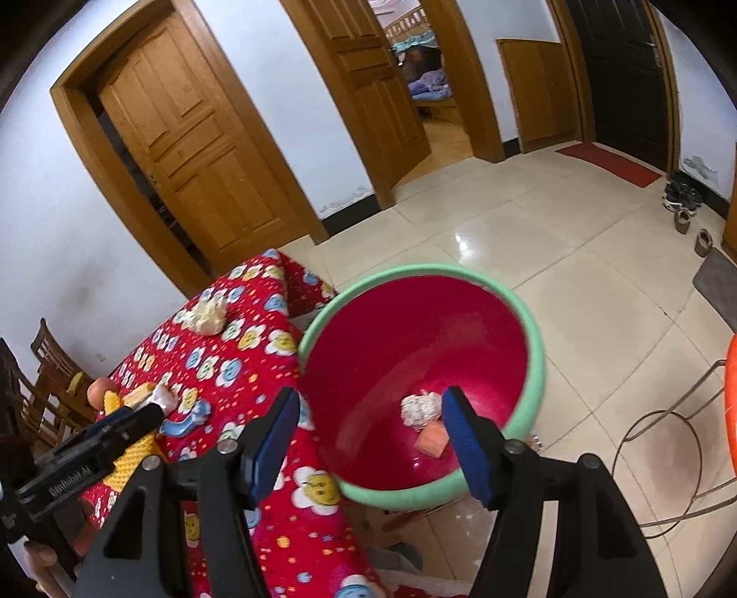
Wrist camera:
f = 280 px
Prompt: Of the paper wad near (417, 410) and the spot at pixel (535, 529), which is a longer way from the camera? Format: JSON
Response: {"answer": "paper wad near (417, 410)"}

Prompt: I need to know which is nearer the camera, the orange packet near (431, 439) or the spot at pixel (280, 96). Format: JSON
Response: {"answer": "orange packet near (431, 439)"}

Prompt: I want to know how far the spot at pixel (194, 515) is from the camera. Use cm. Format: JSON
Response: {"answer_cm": 17.3}

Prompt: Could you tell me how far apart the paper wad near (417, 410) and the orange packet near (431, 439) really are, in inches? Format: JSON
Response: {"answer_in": 2.3}

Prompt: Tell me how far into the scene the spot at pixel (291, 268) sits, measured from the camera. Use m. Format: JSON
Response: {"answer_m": 0.499}

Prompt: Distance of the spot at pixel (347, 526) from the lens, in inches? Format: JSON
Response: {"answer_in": 6.0}

